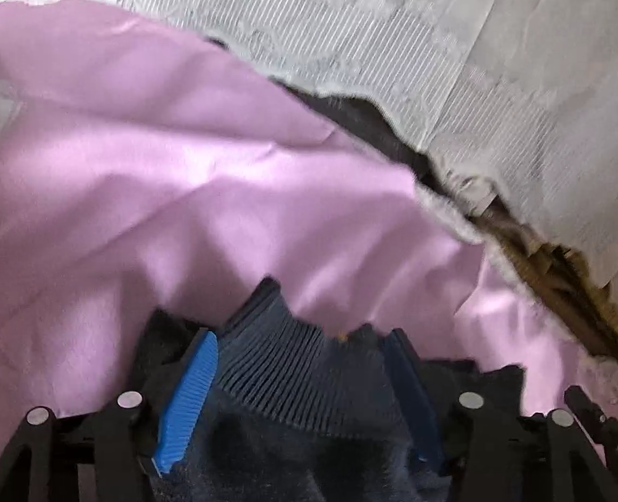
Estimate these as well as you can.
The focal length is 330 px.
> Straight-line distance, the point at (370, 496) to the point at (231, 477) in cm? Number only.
6.6
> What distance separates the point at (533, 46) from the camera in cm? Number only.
31.5
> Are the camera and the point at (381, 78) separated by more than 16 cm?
yes
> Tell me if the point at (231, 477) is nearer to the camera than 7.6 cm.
no
